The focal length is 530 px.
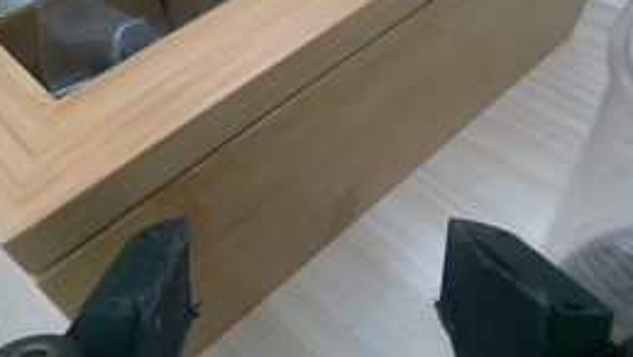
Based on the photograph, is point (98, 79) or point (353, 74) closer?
point (98, 79)

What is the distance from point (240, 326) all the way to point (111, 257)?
0.077 meters

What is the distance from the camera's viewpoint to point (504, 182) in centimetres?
19.9

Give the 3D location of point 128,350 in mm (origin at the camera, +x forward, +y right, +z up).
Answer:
(64, -24, -22)

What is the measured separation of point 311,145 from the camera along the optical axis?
5.38 inches

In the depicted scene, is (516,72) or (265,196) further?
(516,72)

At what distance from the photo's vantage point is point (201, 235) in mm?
122

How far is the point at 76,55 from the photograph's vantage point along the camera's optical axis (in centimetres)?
14.4

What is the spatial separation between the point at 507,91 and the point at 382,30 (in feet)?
0.377

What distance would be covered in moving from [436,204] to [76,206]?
0.134 meters

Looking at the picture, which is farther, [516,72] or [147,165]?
[516,72]

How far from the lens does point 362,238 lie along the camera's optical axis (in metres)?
0.184

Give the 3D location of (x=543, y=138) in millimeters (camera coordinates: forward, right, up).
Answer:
(212, 86, 15)

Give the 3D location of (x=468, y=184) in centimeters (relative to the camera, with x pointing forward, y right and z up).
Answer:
(19.8, 5.4, -0.3)

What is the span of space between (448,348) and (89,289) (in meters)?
0.111

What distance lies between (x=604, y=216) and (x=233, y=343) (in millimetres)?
106

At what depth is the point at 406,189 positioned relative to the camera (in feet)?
0.645

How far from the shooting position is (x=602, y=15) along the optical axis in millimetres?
258

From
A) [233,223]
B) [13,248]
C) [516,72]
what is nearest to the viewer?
[13,248]

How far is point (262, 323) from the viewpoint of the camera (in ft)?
0.538

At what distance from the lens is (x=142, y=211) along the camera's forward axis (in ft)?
0.331

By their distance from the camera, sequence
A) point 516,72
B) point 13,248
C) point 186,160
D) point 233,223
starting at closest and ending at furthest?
point 13,248, point 186,160, point 233,223, point 516,72

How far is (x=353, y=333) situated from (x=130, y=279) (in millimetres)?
104
